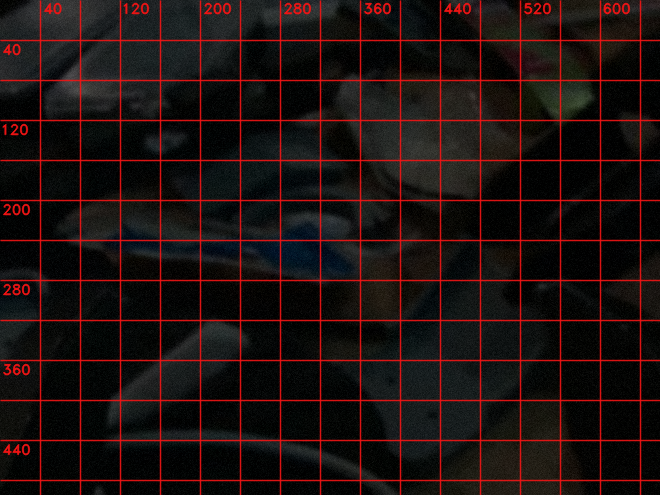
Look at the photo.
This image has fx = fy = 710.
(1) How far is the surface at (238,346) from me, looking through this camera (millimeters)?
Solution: 183 mm
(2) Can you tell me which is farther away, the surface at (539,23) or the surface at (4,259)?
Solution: The surface at (539,23)
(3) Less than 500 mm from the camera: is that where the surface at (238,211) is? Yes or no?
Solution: Yes
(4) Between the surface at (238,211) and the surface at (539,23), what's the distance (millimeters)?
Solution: 248 mm
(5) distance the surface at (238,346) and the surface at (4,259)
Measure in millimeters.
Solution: 129 mm
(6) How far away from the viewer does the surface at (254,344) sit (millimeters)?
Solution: 223 mm
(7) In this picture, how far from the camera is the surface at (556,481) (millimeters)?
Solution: 212 mm
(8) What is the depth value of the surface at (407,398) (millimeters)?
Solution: 237 mm
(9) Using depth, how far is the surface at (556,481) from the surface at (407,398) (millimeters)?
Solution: 51 mm
